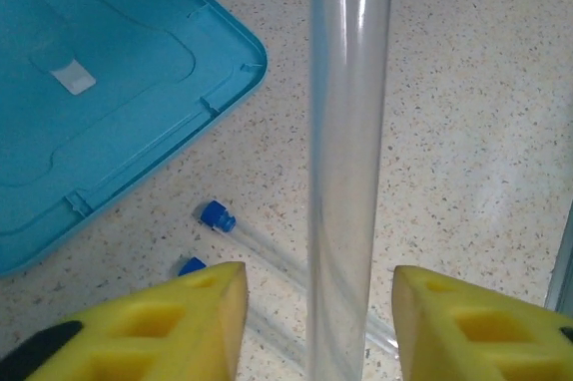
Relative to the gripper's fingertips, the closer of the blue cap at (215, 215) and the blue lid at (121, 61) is the blue cap.
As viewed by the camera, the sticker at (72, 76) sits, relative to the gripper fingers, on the left.
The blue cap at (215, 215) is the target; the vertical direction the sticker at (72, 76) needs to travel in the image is down.
